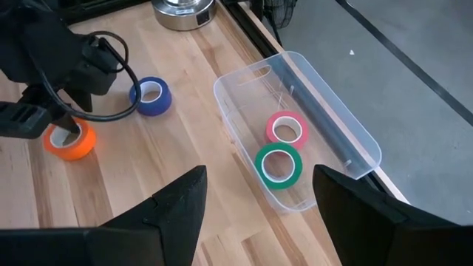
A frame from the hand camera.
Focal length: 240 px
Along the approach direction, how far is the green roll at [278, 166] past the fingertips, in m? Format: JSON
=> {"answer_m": 0.205}
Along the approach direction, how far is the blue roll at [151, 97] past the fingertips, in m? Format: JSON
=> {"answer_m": 0.293}
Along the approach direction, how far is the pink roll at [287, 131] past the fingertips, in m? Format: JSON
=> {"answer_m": 0.242}
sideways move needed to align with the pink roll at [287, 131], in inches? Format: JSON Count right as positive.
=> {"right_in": 2.3}
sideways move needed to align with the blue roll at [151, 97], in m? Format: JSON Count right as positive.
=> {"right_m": -0.159}
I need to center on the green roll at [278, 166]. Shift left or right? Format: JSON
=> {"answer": "right"}
